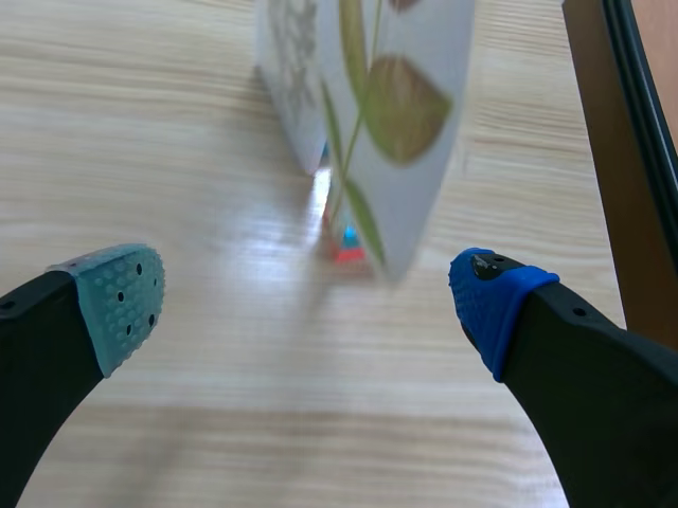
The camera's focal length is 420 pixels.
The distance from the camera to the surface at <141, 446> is 18.9 cm.
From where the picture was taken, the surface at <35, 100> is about 23.8 cm away.
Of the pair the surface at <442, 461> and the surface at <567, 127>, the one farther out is the surface at <567, 127>.
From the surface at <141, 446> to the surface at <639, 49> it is 43.4 cm.
